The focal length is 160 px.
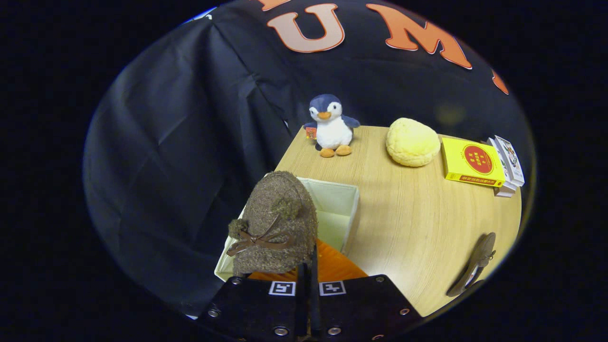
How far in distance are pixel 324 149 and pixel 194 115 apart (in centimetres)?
62.6

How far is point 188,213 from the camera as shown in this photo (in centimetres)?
55.7

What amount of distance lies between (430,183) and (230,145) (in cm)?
92.3

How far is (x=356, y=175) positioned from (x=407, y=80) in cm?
47.1

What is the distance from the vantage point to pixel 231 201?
0.783m

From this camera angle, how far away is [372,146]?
51.6cm

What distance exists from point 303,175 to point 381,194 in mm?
257

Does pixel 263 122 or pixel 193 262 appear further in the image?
pixel 263 122

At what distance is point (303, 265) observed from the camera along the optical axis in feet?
0.315

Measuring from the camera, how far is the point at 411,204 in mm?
345

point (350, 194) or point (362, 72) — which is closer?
point (350, 194)

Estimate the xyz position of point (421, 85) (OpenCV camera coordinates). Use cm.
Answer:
(42.0, -39.4, 35.9)

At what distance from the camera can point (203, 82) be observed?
0.491 metres

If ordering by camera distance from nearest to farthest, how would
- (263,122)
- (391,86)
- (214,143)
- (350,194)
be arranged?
(350,194), (391,86), (214,143), (263,122)

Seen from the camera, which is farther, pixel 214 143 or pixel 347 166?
pixel 214 143

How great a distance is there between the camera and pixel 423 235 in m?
0.283

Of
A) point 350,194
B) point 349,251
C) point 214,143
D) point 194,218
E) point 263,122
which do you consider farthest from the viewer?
point 263,122

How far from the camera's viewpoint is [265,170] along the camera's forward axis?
38.97 inches

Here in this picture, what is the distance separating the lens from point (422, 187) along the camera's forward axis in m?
0.361

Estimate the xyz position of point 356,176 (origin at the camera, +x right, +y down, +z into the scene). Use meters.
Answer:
(0.142, -0.002, 0.456)

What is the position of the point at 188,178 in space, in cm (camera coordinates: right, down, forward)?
(-55.1, 0.5, 56.3)

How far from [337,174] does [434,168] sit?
1.079ft

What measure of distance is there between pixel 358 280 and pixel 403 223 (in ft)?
1.111
